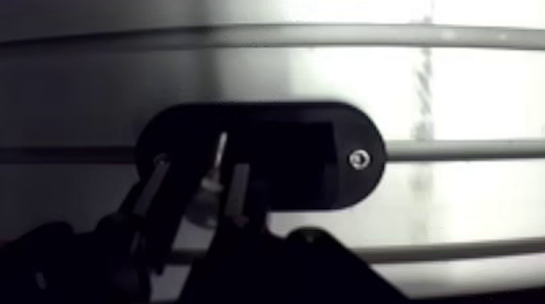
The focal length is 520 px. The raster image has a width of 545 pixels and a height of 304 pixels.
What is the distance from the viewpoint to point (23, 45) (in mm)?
216

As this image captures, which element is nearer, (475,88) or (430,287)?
(475,88)

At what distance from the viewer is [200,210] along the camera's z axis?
17.7 cm

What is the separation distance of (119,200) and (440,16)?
16.3 cm

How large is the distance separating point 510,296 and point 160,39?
20.7cm

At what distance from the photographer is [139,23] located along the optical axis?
0.684 ft

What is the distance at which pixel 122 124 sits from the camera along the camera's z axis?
8.70 inches

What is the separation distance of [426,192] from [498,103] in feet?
0.17

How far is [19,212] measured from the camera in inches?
9.30

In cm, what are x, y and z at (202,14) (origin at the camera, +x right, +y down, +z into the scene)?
(-2.9, -5.6, 20.7)

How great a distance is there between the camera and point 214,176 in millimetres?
188

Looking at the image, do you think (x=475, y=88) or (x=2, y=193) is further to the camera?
(x=2, y=193)

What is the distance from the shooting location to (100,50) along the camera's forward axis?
0.703 ft

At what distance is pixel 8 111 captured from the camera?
22.2 centimetres

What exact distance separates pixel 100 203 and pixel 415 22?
16.2 cm

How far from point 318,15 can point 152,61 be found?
0.236 feet

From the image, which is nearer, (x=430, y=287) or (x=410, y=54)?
(x=410, y=54)

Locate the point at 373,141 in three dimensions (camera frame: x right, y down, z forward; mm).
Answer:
(41, -4, 208)

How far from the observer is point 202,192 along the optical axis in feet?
0.60

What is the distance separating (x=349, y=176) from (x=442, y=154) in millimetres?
46

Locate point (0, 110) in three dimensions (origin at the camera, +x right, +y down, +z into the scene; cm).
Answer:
(-13.0, -1.9, 22.2)
